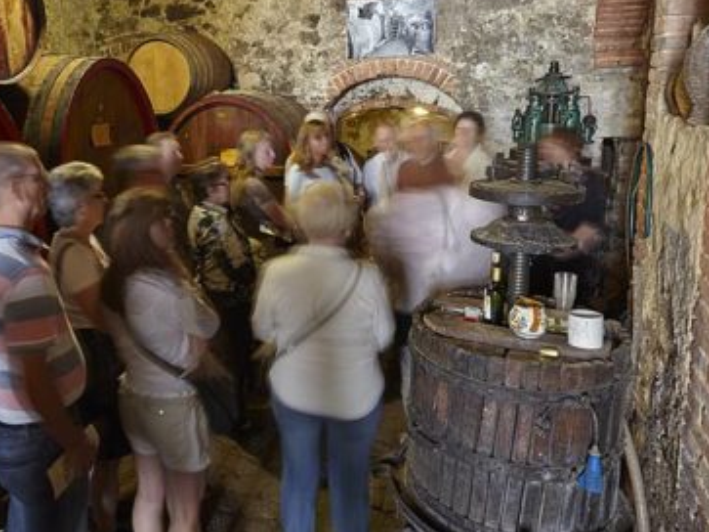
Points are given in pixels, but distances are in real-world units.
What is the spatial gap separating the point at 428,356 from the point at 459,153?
214 centimetres

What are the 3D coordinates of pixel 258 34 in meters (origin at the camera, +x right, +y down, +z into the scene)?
(-1.10, -2.64, 5.99)

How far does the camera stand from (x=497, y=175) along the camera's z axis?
16.6 feet

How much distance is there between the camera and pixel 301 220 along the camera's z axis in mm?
2204

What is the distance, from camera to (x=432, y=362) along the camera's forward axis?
2601 mm

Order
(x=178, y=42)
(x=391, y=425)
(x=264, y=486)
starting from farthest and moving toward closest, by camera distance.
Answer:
(x=178, y=42), (x=391, y=425), (x=264, y=486)

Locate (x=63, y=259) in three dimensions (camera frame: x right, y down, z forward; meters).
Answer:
(-1.26, -0.03, 2.26)

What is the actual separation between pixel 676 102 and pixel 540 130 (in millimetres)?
2562

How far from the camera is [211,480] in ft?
11.0

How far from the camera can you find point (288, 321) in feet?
7.50

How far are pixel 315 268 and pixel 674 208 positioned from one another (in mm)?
1782

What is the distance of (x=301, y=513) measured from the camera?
260 centimetres

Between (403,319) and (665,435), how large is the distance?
5.19ft

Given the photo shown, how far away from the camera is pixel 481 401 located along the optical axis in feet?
8.19

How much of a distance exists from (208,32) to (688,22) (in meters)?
4.84

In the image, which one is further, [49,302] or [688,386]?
[688,386]

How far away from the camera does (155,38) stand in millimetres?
5235

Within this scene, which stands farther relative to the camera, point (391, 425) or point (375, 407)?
point (391, 425)

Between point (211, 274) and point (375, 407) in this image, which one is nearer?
point (375, 407)

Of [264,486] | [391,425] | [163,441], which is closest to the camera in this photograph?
[163,441]

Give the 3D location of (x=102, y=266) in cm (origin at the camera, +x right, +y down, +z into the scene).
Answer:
(-116, 0, 244)

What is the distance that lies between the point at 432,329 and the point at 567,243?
26.7 inches

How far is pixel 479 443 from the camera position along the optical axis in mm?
2557
